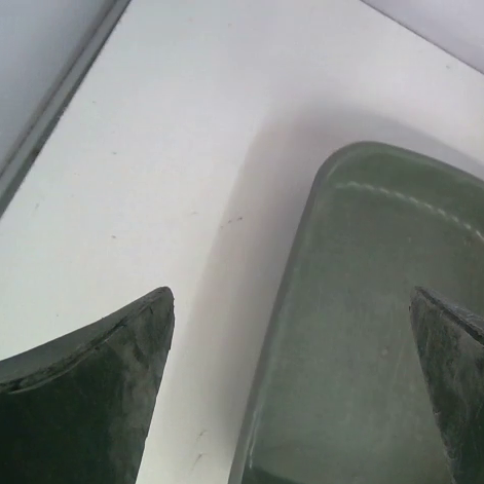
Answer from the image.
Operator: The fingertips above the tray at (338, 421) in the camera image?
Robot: yes
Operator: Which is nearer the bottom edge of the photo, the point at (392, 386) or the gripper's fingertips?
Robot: the point at (392, 386)
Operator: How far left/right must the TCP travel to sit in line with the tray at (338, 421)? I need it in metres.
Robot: 0.041 m right
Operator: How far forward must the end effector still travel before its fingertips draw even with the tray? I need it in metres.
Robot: roughly 0.031 m
